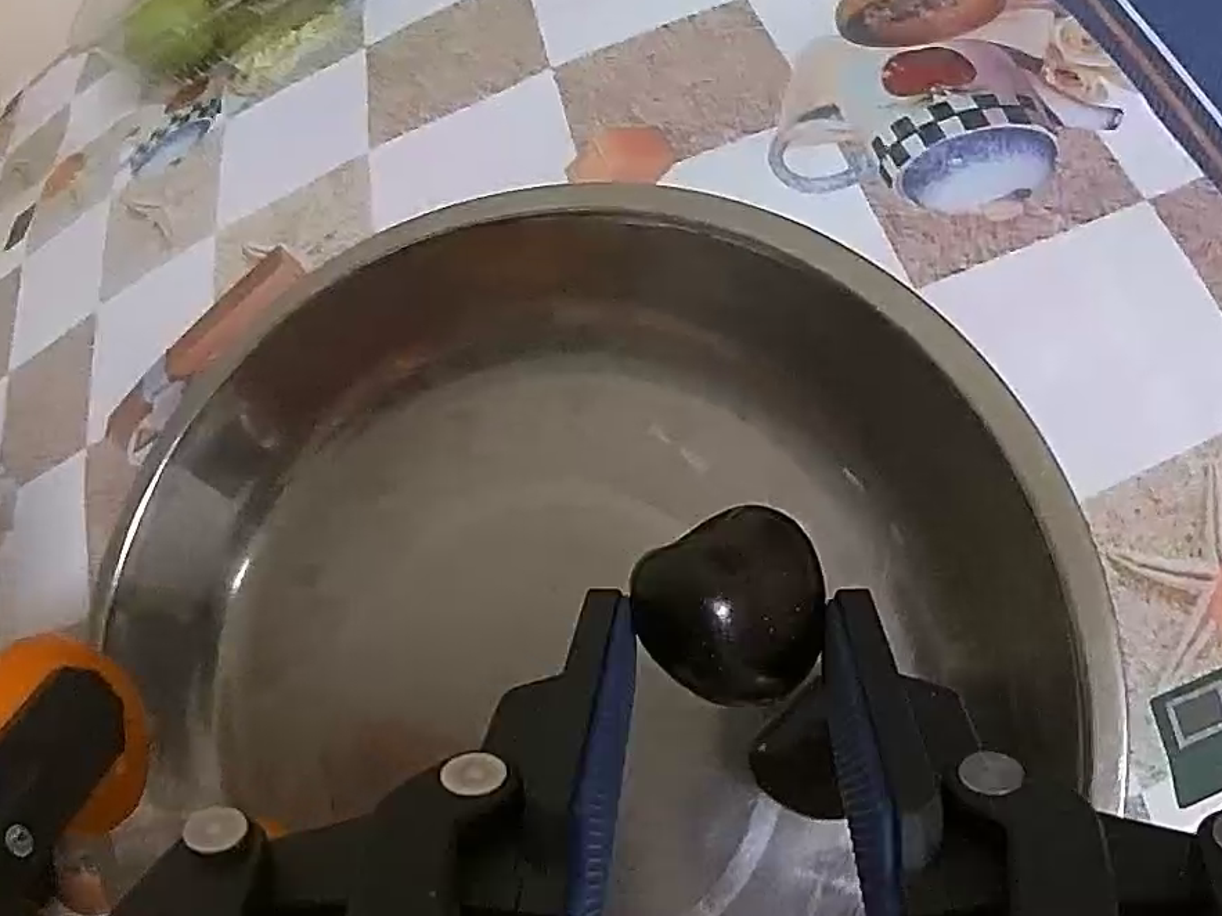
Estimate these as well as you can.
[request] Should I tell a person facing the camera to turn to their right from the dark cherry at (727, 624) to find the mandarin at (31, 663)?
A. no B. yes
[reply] B
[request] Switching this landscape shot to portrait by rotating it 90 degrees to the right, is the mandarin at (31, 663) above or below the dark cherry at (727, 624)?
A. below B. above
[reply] B
